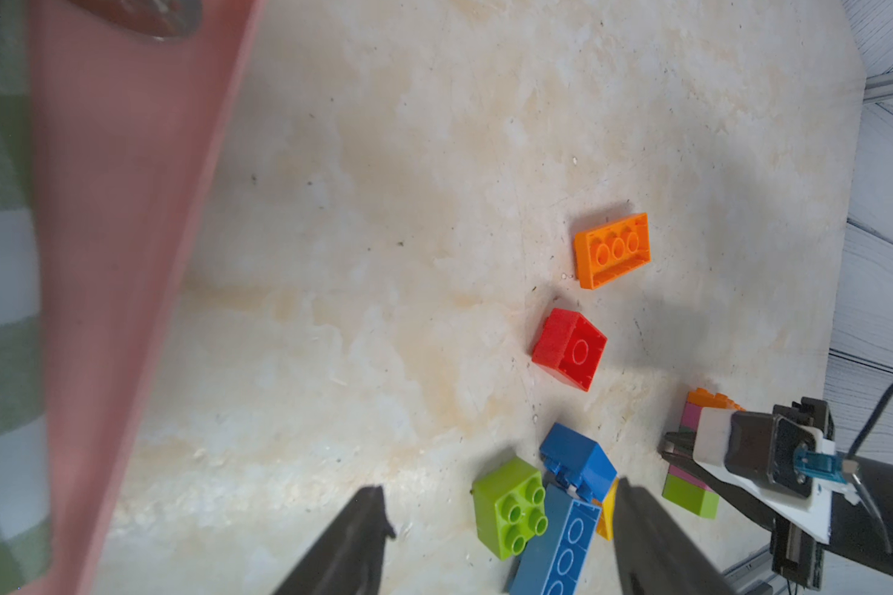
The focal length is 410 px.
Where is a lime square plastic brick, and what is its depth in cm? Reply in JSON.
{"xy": [507, 493], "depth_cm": 19.8}
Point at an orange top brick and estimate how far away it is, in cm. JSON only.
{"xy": [612, 250], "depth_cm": 24.8}
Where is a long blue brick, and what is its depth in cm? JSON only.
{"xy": [547, 575], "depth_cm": 21.5}
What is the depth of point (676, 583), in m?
0.064
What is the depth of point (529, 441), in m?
0.231
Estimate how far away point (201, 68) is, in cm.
12.5
